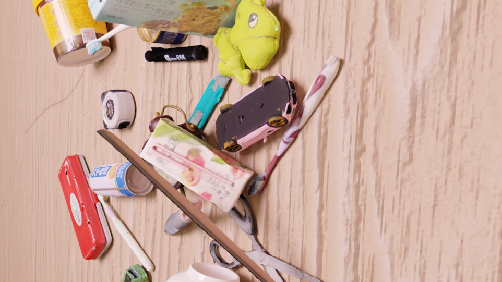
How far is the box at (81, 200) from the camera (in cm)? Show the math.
Opposite edges: (69, 155), (99, 255)
Actual size ~ 19.9 cm
Apparent size = sqrt((99 - 69)**2 + (255 - 155)**2) = 104 px
Focal length ~ 480 px
Depth = focal length * actual size / apparent size = 480 * 19.9 / 104 = 91.8 cm
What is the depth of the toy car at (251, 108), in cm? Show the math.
Opposite edges: (216, 142), (296, 90)
Actual size ~ 10.3 cm
Apparent size = sqrt((296 - 216)**2 + (142 - 90)**2) = 95 px
Depth = focal length * actual size / apparent size = 480 * 10.3 / 95 = 52.0 cm
